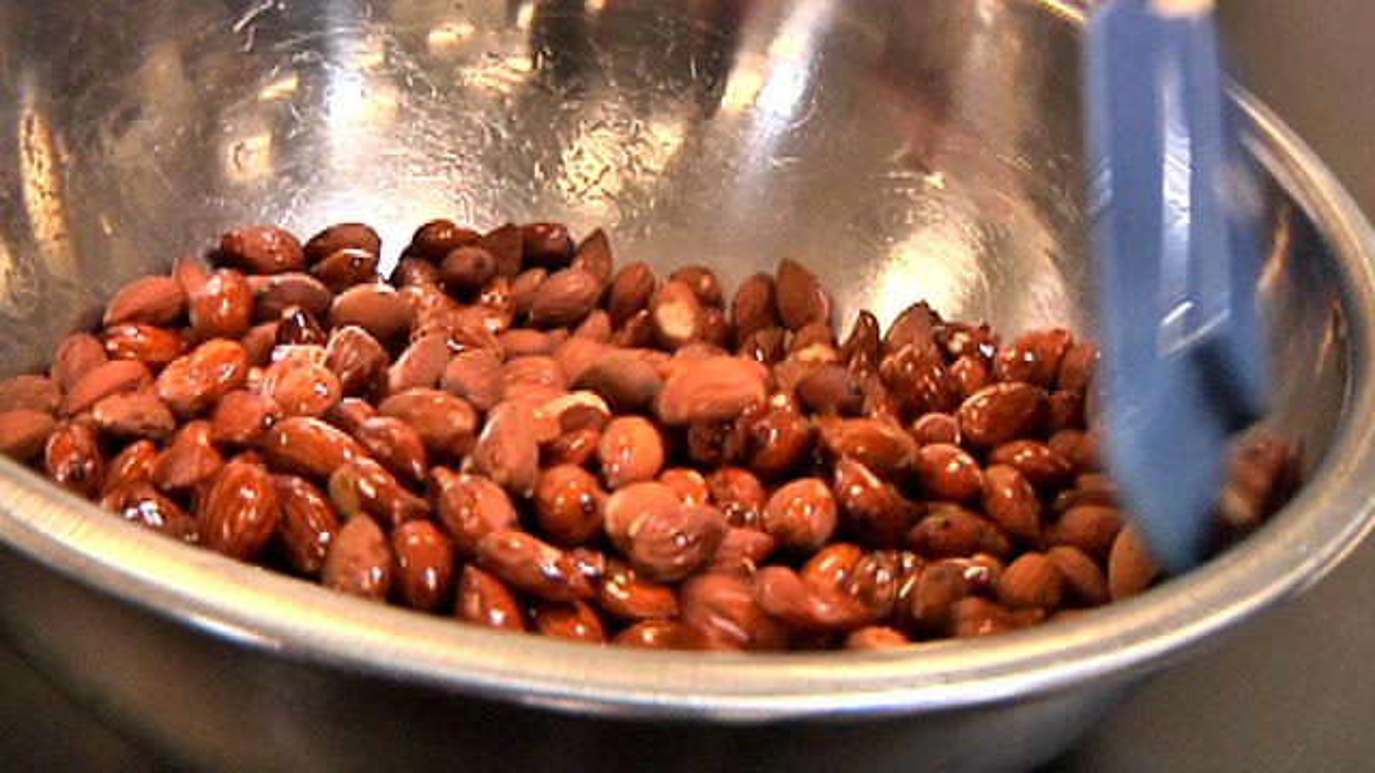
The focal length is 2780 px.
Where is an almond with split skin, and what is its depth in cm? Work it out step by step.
Location: (712, 391)
Edge pixels: (654, 406), (765, 376)
Span in the image = √((765 − 654)² + (406 − 376)²) = 115 px
Physical span ≈ 2.4 cm
Depth = focal length × physical span ÷ span in the image = 2780 × 2.4 ÷ 115 = 58.0 cm
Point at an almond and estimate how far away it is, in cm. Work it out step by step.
Location: (531, 565)
Edge pixels: (478, 542), (596, 593)
Span in the image = √((596 − 478)² + (593 − 542)²) = 129 px
Physical span ≈ 2.3 cm
Depth = focal length × physical span ÷ span in the image = 2780 × 2.3 ÷ 129 = 49.6 cm
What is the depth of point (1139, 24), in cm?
51.6
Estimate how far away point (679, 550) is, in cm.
51.5
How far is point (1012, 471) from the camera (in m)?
0.562
